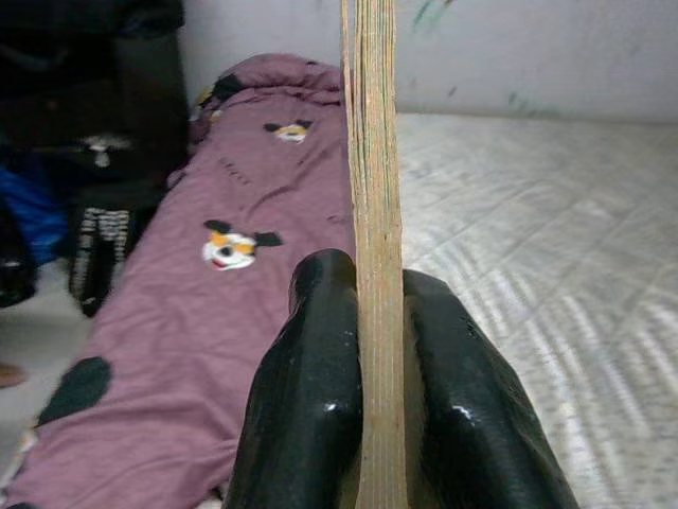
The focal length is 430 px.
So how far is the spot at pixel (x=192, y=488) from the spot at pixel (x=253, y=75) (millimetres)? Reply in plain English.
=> That's roughly 1082 millimetres.
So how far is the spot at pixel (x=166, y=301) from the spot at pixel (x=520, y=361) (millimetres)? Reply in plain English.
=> That's roughly 475 millimetres.
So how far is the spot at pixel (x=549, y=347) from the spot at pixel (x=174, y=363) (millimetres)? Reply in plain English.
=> That's roughly 475 millimetres.
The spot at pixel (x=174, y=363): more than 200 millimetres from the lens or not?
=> Yes.
